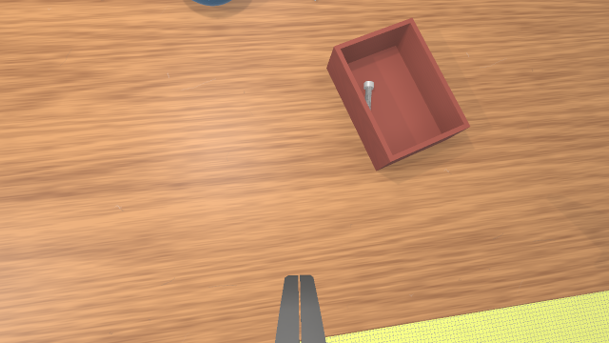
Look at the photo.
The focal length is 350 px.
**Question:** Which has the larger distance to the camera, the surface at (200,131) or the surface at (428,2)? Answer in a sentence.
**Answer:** Ranking the surface at (200,131) and the surface at (428,2) by depth, the farther comes out as the surface at (428,2).

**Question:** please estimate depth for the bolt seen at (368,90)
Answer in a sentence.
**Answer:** In this image, the depth of the bolt seen at (368,90) is roughly 43.4 centimetres.

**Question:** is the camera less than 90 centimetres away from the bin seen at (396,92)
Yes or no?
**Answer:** yes

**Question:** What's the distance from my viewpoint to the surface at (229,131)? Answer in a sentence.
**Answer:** The range from the camera to the surface at (229,131) is 41.9 centimetres.

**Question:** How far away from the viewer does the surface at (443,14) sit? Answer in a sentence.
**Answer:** The estimated depth of the surface at (443,14) from the camera is 48.1 centimetres.

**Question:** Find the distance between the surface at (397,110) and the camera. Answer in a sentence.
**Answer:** The depth of the surface at (397,110) is 44.3 centimetres.

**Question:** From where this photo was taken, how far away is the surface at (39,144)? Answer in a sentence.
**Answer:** From the lens, the surface at (39,144) is about 39.5 centimetres away.

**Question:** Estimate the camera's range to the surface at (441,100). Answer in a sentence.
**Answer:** The surface at (441,100) appears at a camera distance of 41.7 centimetres.

